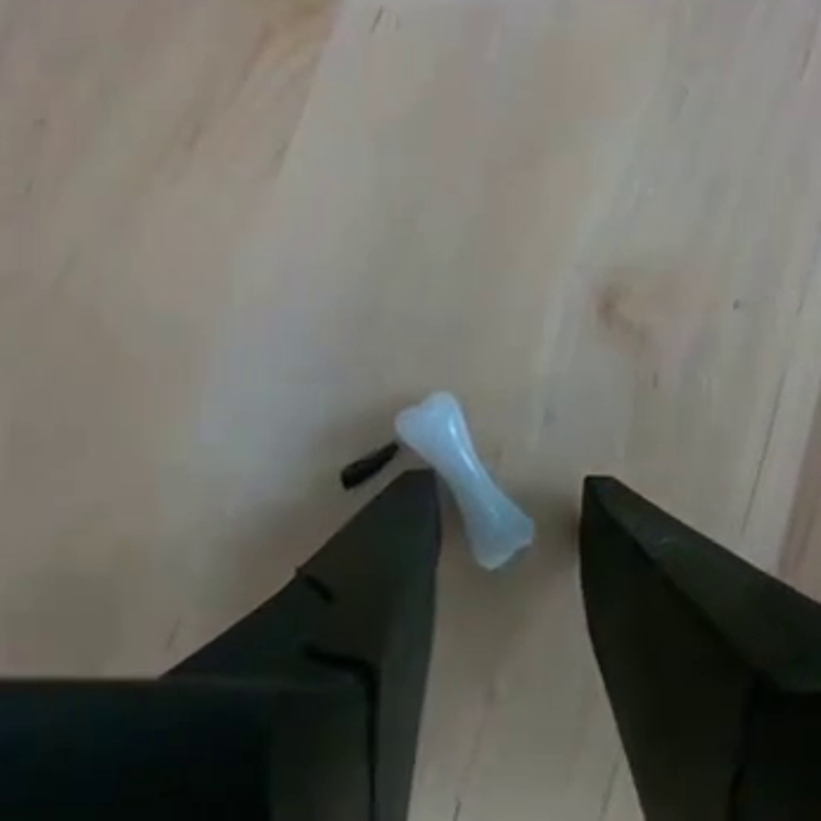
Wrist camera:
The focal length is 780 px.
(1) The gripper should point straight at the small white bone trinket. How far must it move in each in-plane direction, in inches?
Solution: 0.4 in left, then 0.3 in up
